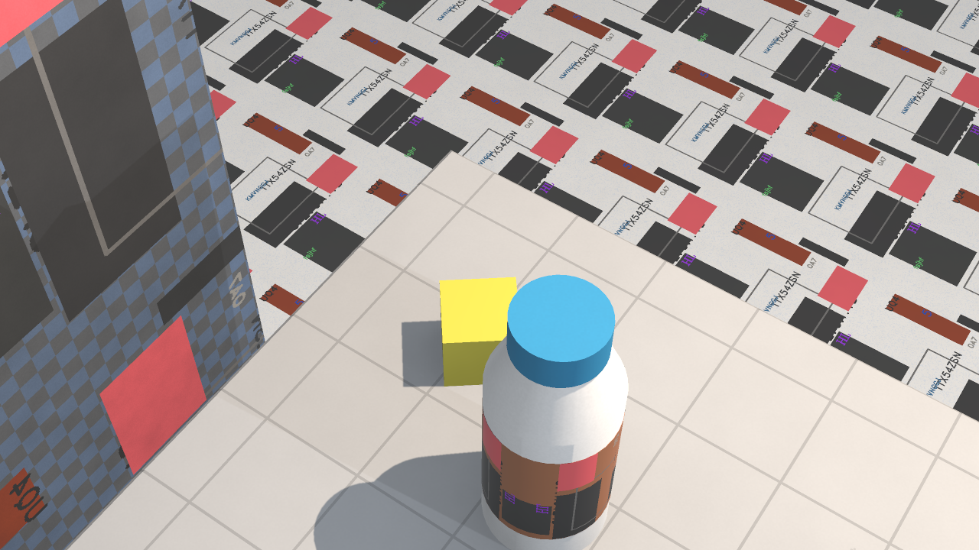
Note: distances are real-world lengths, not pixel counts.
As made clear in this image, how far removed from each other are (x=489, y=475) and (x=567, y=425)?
0.051 metres

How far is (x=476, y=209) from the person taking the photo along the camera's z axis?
20.85 inches

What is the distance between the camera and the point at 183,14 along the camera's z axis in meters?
0.614

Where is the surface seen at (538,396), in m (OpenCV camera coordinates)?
(0.014, 0.034, 0.370)

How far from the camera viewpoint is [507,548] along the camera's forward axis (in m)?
0.439

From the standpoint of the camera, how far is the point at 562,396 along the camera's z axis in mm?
368

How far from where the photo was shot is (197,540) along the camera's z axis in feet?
1.441

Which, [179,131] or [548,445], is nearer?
[548,445]

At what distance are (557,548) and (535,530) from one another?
0.050 feet

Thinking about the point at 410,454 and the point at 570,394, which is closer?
the point at 570,394

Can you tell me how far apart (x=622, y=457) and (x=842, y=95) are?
5.013 ft

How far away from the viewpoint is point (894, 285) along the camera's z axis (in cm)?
167.2

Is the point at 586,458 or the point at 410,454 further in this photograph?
the point at 410,454

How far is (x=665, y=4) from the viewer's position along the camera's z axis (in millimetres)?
1998

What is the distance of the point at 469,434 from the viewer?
1.527ft

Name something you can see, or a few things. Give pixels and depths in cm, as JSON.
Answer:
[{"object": "block", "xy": [473, 325], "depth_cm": 46.0}]

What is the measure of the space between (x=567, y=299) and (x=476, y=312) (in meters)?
0.100

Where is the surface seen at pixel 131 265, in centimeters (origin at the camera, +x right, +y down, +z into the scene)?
(-18.4, -0.5, 67.3)
